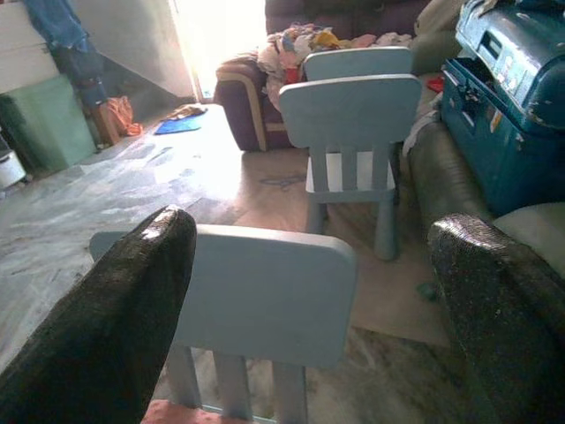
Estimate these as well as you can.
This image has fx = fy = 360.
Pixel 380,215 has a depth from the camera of 121.4 cm.
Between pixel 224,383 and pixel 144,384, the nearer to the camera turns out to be pixel 144,384.
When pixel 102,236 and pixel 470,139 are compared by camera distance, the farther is pixel 470,139.
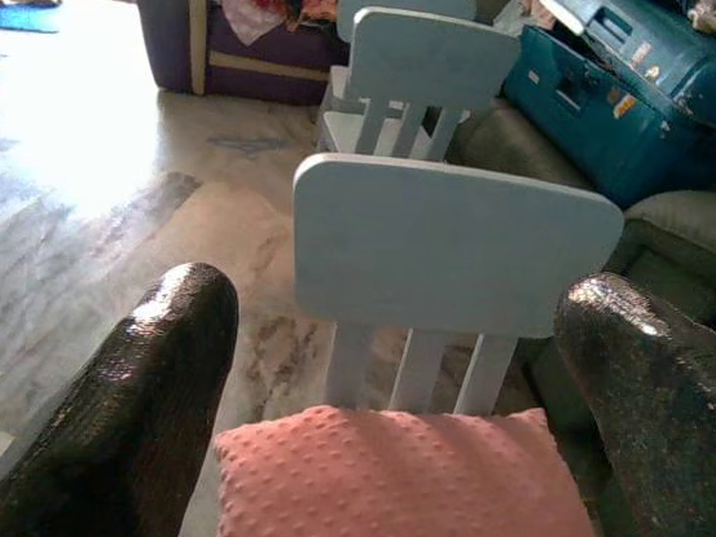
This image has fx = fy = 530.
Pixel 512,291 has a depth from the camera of 61.4 cm.
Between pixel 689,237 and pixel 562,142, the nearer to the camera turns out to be pixel 689,237.
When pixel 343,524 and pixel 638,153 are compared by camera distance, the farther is pixel 638,153.
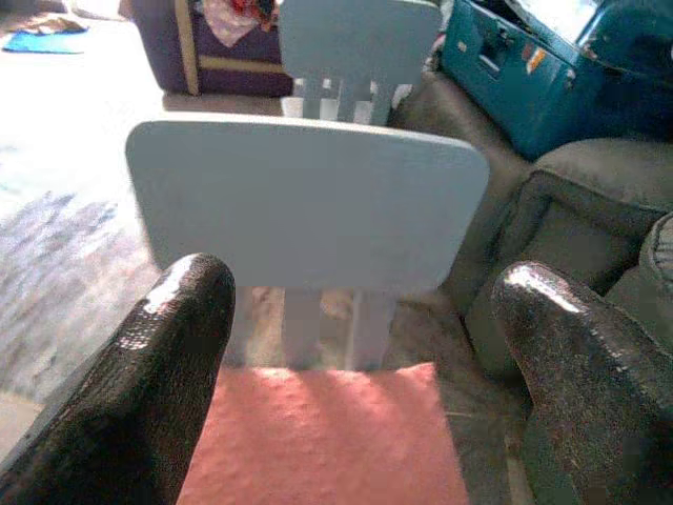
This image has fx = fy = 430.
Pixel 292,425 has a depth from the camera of 47.2 cm.
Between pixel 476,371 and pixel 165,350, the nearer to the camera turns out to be pixel 165,350.
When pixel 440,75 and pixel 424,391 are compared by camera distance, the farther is pixel 440,75.
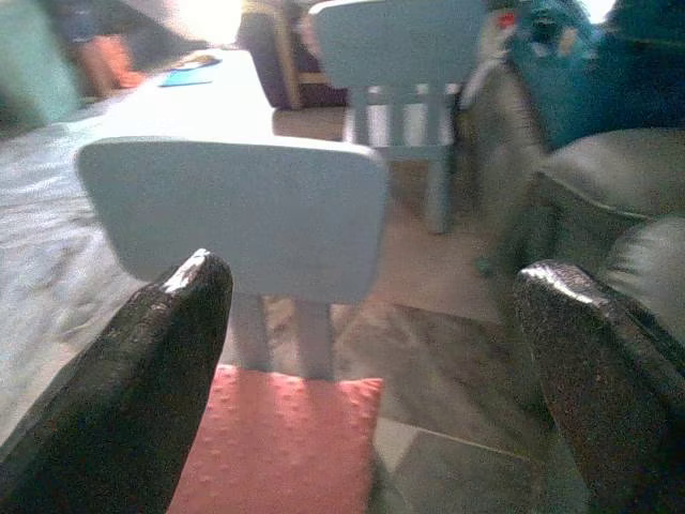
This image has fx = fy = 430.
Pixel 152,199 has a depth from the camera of 51.2 cm.
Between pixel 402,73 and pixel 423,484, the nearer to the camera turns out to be pixel 423,484.
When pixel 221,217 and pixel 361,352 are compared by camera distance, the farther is pixel 361,352.
